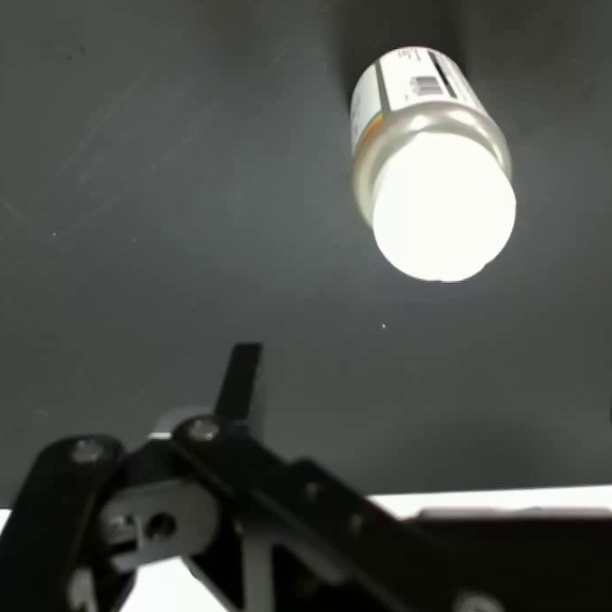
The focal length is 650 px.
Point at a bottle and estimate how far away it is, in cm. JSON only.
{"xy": [431, 169], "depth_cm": 18.2}
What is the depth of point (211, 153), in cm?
29.0
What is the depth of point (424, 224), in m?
0.18
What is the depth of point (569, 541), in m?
0.09
